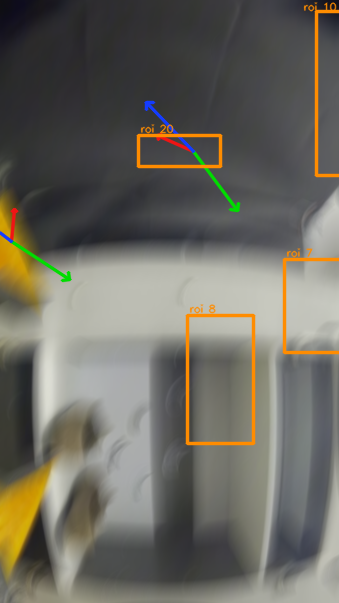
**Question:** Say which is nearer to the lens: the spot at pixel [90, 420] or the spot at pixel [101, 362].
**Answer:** The spot at pixel [90, 420] is in front.

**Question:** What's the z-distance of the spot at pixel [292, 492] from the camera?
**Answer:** Roughly 50.5 cm from the viewpoint.

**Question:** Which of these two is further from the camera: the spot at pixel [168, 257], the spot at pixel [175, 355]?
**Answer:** The spot at pixel [175, 355] is the more distant one.

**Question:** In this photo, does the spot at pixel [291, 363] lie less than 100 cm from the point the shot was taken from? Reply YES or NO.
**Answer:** YES

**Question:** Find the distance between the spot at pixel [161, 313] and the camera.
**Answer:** 27.8 cm, roughly.

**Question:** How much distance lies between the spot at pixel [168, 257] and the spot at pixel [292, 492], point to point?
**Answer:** That's roughly 70.0 cm.

